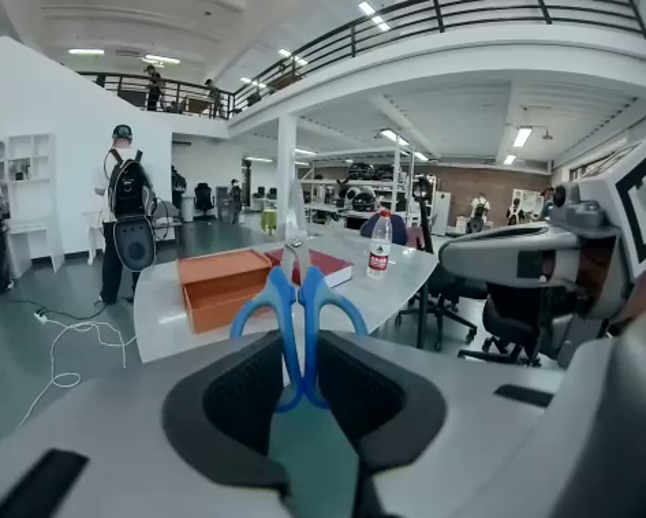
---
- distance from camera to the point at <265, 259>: 0.59 m.
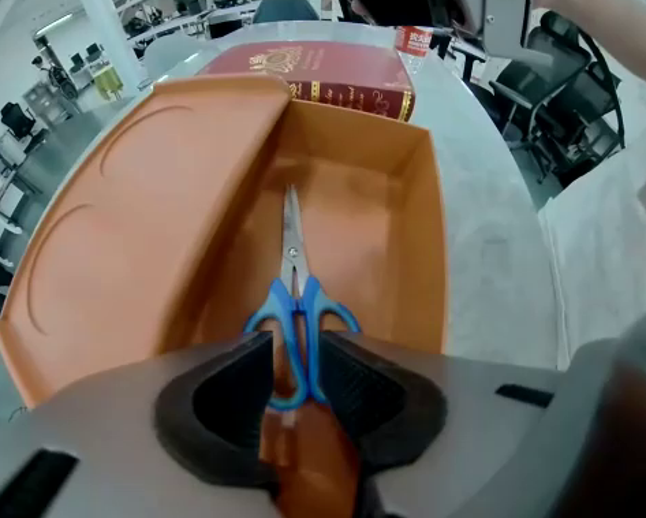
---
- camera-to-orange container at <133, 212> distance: 0.09 m.
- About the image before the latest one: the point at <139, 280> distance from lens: 0.50 m.
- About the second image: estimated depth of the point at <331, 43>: 0.22 m.
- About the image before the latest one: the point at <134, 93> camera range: 2.27 m.
